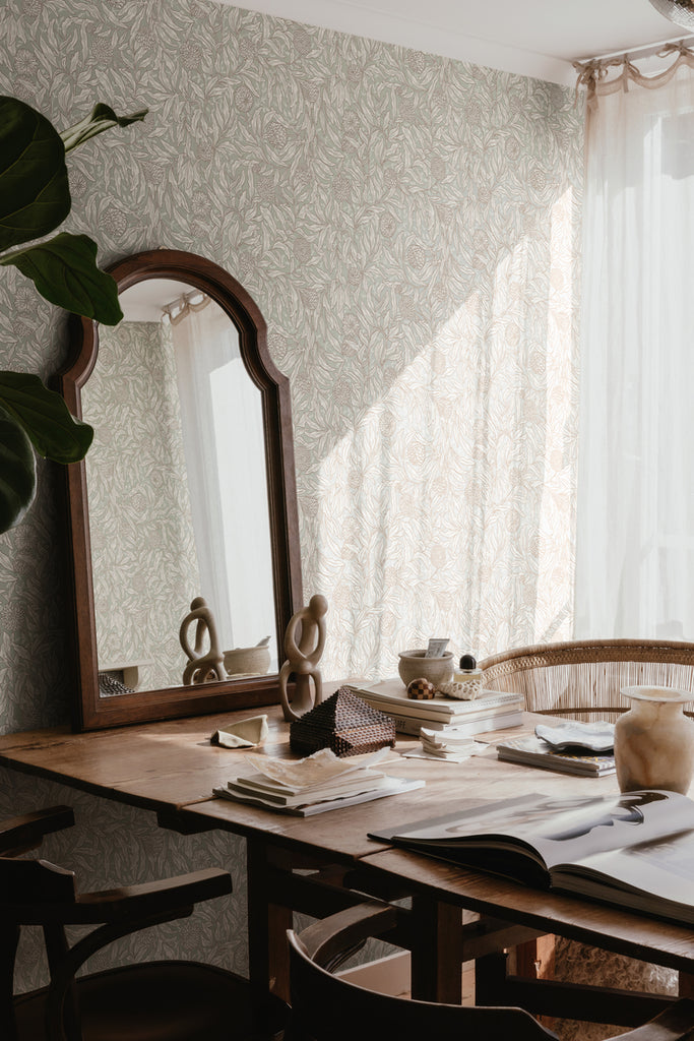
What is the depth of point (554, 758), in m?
1.994
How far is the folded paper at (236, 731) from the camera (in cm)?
220.1
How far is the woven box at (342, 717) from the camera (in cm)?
209.4
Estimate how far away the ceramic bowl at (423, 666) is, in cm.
234.6
